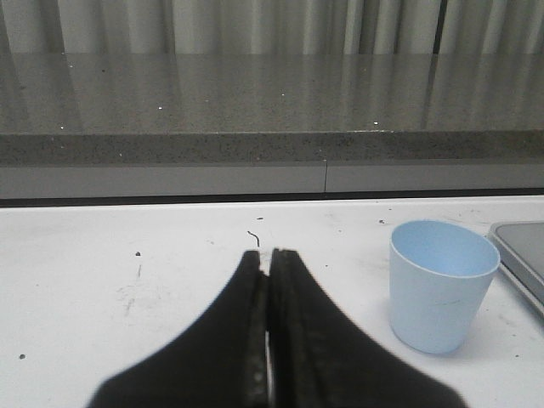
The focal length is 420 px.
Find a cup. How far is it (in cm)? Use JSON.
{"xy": [442, 285], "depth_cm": 28.3}
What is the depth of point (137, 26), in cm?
106.5
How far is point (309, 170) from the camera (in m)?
0.543
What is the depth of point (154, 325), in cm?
34.9
